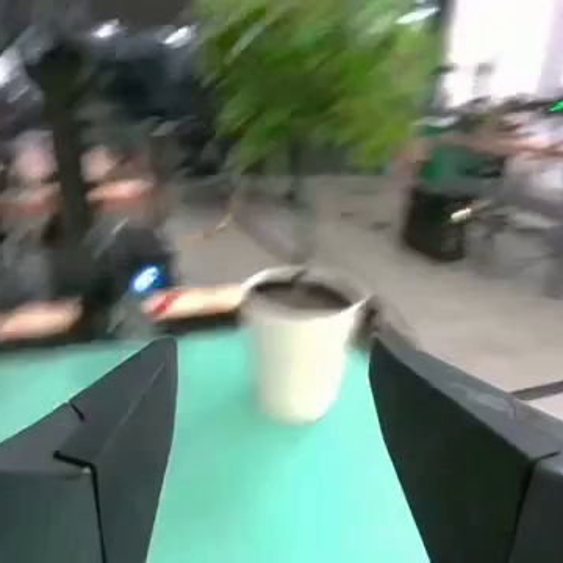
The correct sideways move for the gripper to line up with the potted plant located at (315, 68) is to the right.
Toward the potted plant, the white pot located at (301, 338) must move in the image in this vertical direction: up.
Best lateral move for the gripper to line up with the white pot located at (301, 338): right.
